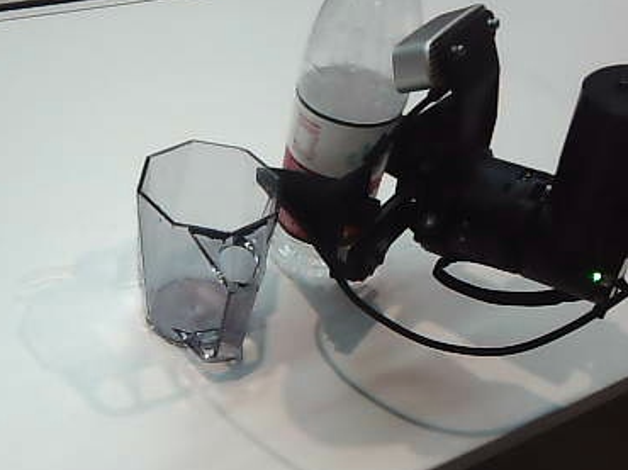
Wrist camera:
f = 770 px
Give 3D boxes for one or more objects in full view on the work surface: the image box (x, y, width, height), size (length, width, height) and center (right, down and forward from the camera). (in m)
- clear glass cup: [137, 141, 140, 220], [0.083, 0.074, 0.103], [-0.068, 0.013, 0.451] m

